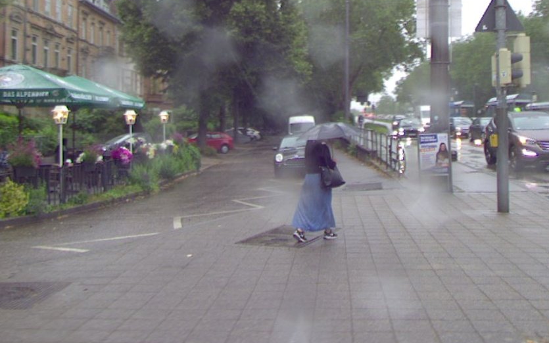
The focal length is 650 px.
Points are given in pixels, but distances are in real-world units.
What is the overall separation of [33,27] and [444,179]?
123 ft

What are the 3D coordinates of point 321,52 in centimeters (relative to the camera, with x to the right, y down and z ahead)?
(493, -1220, 6851)

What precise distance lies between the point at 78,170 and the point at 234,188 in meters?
4.24

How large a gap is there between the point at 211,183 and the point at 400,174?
5.84 meters

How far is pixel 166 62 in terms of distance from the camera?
118ft

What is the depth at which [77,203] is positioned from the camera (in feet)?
48.0

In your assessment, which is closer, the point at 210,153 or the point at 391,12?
the point at 210,153

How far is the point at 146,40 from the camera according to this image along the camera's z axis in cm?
3475

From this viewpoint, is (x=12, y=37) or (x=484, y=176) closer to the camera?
(x=484, y=176)

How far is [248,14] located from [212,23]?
3678 mm

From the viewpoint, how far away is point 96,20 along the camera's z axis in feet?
193

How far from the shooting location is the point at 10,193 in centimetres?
1291

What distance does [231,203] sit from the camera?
14389mm

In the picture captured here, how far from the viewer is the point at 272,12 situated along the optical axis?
36.0 metres

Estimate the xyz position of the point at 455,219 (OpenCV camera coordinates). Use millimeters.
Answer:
(2853, 722, 10344)

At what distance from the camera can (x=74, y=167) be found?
15673 mm

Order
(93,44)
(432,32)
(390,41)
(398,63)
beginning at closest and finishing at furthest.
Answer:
(432,32) → (93,44) → (390,41) → (398,63)

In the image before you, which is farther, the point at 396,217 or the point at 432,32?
the point at 432,32

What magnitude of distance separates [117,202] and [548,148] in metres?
11.7

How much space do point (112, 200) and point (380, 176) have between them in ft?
23.8

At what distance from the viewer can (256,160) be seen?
3181cm

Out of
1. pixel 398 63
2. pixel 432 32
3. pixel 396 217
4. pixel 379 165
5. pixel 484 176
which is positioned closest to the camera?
pixel 396 217

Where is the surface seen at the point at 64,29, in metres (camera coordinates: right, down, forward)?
(-16.50, -10.72, 50.45)
